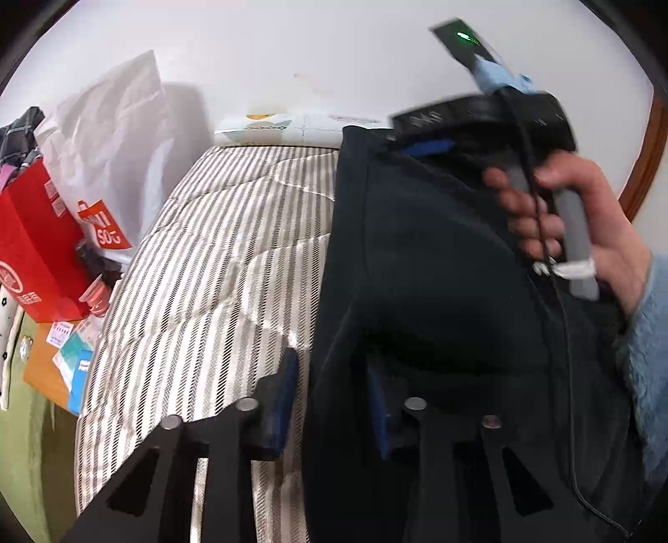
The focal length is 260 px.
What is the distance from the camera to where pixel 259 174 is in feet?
0.755

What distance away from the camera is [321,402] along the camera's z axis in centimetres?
9.9

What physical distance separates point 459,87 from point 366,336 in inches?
13.69

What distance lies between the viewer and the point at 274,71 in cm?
23.1

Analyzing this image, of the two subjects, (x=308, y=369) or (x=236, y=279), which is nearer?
(x=308, y=369)

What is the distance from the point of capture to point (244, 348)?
126 mm

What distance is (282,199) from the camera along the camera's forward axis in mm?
204

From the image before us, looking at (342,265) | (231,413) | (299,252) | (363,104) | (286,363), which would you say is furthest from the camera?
(363,104)

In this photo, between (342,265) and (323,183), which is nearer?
(342,265)

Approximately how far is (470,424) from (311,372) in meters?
0.076

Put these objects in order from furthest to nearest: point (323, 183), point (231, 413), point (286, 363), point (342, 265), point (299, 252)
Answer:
point (323, 183), point (299, 252), point (342, 265), point (286, 363), point (231, 413)

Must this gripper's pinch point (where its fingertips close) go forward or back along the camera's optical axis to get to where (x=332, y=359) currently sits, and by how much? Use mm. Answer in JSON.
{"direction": "back", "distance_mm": 23}

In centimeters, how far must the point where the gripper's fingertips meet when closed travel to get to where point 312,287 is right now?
4.2

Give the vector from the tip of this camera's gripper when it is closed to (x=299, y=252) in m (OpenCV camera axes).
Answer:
(-0.020, -0.058, 0.038)

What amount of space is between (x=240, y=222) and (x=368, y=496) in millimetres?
192

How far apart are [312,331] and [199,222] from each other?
5.09 inches

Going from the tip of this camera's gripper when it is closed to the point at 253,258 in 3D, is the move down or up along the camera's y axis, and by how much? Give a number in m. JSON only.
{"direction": "up", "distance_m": 0.054}

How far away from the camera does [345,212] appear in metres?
0.159

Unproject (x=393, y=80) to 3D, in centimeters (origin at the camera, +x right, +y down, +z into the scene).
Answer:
(8.1, -26.3, 23.7)

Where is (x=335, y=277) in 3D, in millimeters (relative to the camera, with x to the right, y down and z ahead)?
(3, -5, 133)

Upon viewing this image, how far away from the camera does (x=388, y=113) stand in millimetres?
273

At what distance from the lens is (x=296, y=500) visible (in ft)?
0.271

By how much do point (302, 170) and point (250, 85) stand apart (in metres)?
0.162

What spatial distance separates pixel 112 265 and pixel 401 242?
1.348 ft

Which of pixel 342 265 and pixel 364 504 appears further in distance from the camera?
pixel 342 265

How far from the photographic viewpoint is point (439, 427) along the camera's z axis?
63mm

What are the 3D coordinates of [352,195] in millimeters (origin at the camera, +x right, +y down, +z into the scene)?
(16, -65, 170)
